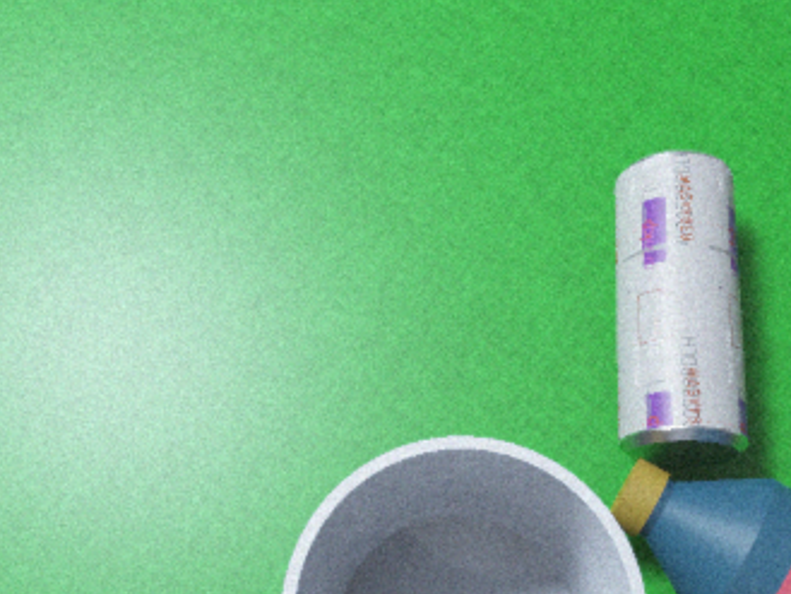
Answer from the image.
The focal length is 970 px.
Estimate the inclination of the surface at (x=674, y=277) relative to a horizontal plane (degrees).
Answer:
roughly 16 degrees
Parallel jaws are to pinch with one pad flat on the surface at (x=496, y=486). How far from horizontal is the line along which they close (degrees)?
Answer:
roughly 2 degrees
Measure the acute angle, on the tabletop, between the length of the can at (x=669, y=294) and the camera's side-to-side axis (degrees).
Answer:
roughly 87 degrees
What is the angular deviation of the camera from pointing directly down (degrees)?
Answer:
roughly 24 degrees
